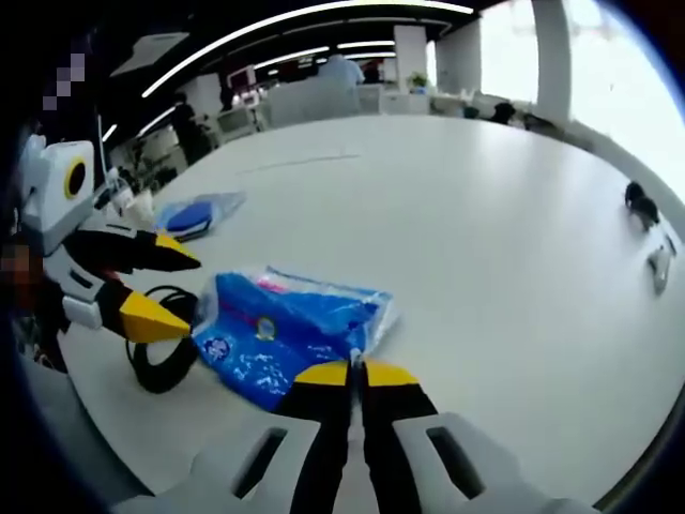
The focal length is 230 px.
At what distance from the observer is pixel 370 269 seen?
0.20 m

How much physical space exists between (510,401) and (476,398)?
2.6 centimetres

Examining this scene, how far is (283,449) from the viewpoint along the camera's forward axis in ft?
0.14

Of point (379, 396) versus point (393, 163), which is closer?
point (379, 396)

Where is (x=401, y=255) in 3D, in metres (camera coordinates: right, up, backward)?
(0.046, 0.005, -0.209)

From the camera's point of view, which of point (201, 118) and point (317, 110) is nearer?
point (317, 110)

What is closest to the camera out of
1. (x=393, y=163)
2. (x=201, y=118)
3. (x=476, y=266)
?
(x=476, y=266)

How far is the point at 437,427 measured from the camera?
52mm

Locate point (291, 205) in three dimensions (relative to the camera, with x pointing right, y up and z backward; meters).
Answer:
(-0.084, 0.078, -0.304)

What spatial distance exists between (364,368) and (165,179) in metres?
5.07

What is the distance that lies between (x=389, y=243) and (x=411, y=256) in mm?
28

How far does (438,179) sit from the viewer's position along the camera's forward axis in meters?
0.32

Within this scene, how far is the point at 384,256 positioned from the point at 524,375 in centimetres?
16.0

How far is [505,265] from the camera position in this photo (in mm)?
183

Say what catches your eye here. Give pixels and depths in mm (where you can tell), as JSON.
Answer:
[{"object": "blue packet", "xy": [284, 332], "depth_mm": 141}, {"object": "cable", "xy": [161, 362]}]

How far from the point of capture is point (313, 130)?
0.71 meters

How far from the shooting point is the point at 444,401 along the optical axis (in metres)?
0.11

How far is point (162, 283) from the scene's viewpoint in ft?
0.72
